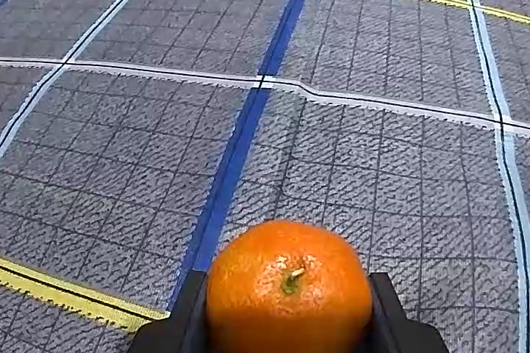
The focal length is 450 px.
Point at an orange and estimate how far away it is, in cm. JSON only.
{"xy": [286, 288], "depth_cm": 9.6}
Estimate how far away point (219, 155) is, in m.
0.16
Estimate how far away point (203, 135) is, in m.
0.17
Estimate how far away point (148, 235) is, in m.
0.14
